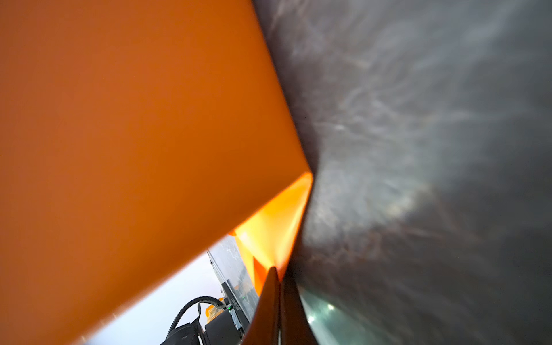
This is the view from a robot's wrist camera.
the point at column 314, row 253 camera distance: 7.1 centimetres
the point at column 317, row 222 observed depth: 6.2 centimetres
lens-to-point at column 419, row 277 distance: 3.9 centimetres
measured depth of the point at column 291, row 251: 8.7 centimetres
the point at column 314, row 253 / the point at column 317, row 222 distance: 1.5 centimetres
